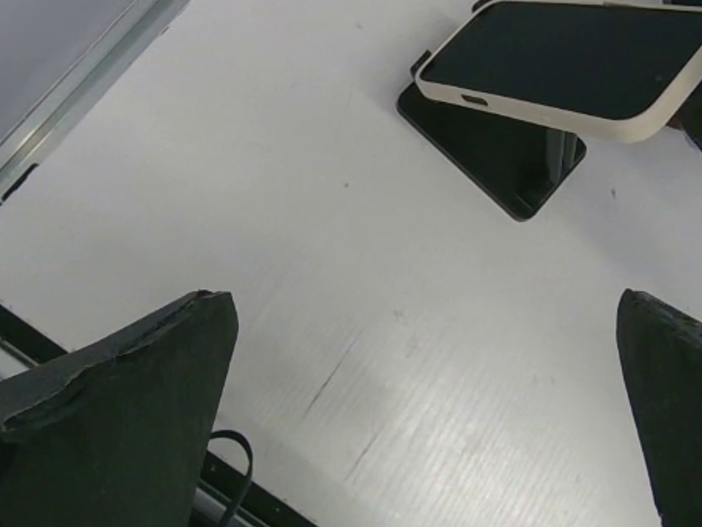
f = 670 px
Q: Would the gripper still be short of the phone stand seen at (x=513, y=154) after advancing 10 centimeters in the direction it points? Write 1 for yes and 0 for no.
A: 1
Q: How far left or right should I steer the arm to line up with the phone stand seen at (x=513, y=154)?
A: Looks like 5.3 centimeters right.
